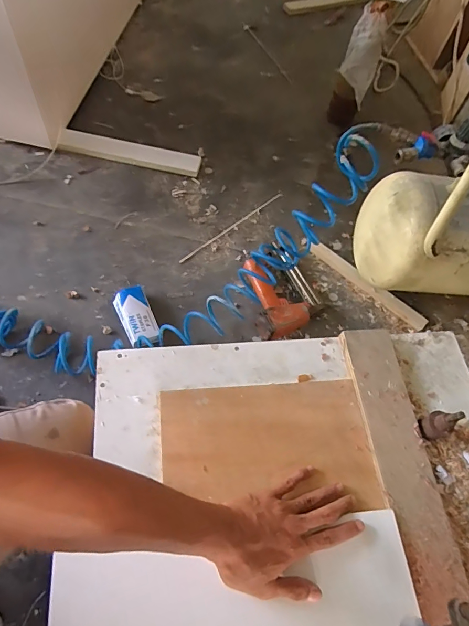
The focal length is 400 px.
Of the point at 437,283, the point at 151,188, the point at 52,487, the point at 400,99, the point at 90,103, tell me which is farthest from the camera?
the point at 400,99

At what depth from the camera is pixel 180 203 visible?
1.025 m

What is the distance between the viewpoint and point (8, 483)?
0.819ft

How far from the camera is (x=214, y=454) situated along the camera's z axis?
50.8 cm

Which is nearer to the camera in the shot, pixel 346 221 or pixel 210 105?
pixel 346 221

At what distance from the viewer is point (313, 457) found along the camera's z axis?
519mm

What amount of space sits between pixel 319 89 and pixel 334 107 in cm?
12.2

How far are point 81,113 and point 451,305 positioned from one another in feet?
3.592

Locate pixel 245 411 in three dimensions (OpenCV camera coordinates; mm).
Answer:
(15, 135, 541)

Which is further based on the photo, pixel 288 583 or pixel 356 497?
pixel 356 497

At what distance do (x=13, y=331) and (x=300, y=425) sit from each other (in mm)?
613

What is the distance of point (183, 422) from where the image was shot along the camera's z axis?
20.64 inches

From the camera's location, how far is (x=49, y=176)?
39.82 inches

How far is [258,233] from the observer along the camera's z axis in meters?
0.993

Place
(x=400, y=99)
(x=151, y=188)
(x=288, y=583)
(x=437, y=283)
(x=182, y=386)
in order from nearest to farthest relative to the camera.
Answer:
(x=288, y=583), (x=182, y=386), (x=437, y=283), (x=151, y=188), (x=400, y=99)

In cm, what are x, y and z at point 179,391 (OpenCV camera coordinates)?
(-7.6, 10.9, 54.4)

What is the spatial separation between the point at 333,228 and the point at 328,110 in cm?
38.6

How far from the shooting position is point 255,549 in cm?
41.2

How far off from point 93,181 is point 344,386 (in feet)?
2.654

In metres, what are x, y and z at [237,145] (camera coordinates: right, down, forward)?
(0.008, -0.457, 1.124)

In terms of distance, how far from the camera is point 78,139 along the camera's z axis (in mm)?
1075

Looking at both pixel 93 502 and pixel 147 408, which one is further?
pixel 147 408

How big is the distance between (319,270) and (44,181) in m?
0.715
